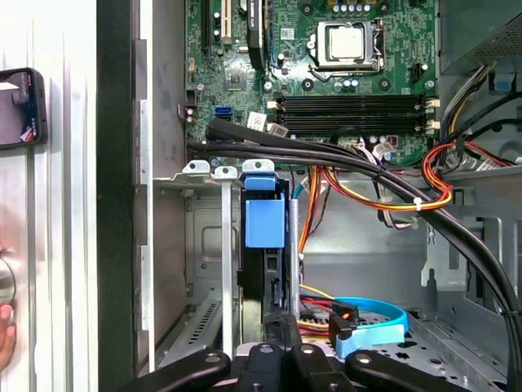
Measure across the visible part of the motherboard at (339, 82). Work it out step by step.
True size ≈ 24.4 cm
Edges: (186, 82), (435, 82)
Size in the image = 435 - 186 = 249 px
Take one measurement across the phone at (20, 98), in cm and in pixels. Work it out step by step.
True size ≈ 8.0 cm
Edges: (18, 68), (24, 146)
Size in the image = √((24 - 18)² + (146 - 68)²) = 78 px
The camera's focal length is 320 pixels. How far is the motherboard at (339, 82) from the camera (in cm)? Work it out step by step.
Depth = focal length · true size / size in the image = 320 · 24.4 / 249 = 31.4 cm
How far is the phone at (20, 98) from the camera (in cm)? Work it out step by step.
Depth = focal length · true size / size in the image = 320 · 8.0 / 78 = 32.8 cm
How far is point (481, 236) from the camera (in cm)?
31.8
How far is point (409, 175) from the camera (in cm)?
31.6
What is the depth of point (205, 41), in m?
0.312
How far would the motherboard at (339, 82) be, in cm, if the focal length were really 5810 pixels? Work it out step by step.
Depth = focal length · true size / size in the image = 5810 · 24.4 / 249 = 569.3 cm
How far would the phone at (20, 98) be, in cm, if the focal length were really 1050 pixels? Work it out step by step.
Depth = focal length · true size / size in the image = 1050 · 8.0 / 78 = 107.7 cm
